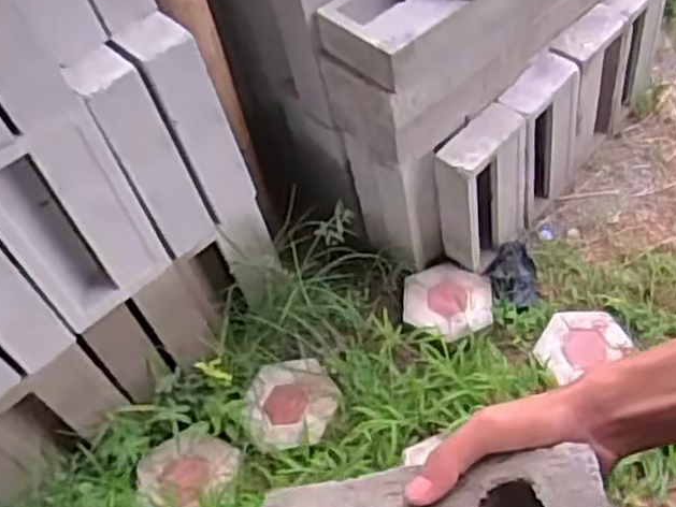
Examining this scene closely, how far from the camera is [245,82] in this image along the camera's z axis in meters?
1.611

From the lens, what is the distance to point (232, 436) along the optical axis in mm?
1619

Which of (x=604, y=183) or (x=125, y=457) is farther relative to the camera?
(x=604, y=183)

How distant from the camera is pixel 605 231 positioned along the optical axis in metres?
1.859

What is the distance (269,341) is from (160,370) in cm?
22.8

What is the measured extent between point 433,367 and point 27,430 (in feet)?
2.478

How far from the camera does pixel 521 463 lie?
1.475 ft

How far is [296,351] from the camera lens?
1732 millimetres

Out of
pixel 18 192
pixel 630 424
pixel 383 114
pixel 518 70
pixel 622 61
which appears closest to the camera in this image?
pixel 630 424

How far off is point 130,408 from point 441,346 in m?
0.617

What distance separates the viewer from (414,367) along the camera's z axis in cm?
166.8

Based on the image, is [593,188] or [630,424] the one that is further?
[593,188]

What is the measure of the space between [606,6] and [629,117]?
1.218 ft

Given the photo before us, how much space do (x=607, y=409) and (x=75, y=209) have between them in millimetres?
1071

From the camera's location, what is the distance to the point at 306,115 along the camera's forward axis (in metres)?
1.682

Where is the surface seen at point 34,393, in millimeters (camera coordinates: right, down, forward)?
(-507, 238, 1454)

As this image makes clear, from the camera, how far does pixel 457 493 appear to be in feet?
1.469

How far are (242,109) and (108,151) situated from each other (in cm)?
38.6

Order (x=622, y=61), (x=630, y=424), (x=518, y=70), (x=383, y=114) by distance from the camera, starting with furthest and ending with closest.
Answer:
(x=622, y=61), (x=518, y=70), (x=383, y=114), (x=630, y=424)

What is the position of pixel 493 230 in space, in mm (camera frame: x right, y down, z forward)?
(367, -54, 1814)

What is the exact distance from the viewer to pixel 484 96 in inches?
64.45

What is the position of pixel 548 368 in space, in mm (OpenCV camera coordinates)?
(451, 248, 1639)

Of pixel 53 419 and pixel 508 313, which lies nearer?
pixel 53 419
